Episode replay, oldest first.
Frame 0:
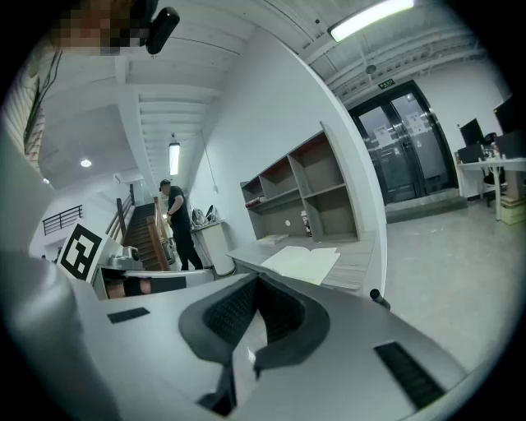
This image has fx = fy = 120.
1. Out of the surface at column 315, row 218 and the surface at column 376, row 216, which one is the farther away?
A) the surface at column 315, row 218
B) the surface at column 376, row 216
A
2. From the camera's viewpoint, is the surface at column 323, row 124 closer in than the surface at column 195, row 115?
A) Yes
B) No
A
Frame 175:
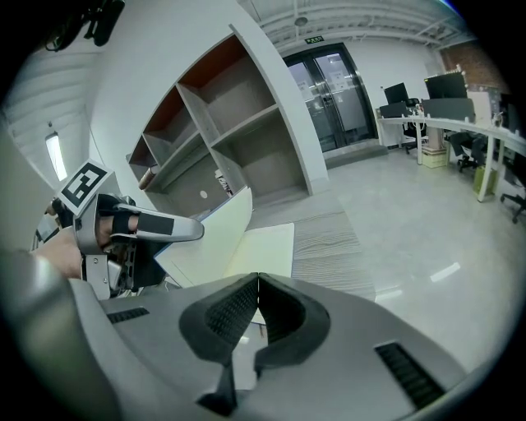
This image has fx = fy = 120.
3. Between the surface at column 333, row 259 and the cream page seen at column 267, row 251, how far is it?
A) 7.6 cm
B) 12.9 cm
B
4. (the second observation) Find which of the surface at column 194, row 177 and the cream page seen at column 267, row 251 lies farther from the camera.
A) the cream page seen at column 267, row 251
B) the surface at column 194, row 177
B
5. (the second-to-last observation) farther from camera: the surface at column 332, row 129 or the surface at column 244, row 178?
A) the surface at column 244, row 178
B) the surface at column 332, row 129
A
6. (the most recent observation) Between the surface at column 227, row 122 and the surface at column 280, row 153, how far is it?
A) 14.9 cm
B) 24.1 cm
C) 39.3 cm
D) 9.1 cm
B
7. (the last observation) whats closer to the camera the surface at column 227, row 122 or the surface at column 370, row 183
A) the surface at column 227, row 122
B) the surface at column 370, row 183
A
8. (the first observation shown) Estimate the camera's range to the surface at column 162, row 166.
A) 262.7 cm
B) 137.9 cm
A
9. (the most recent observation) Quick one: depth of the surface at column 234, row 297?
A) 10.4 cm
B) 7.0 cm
B
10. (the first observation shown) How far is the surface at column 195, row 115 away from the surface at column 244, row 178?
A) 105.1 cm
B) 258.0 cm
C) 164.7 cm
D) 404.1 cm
C
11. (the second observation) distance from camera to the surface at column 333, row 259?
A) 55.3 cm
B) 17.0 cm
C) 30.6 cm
B
